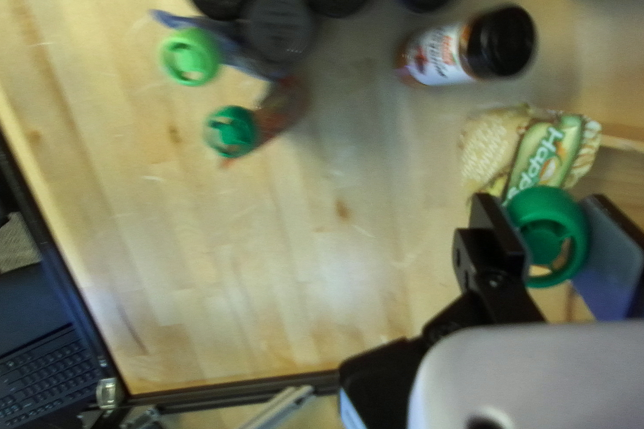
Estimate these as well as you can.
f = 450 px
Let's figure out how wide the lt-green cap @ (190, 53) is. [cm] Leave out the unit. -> 3.3
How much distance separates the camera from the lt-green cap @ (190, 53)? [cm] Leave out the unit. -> 24.9
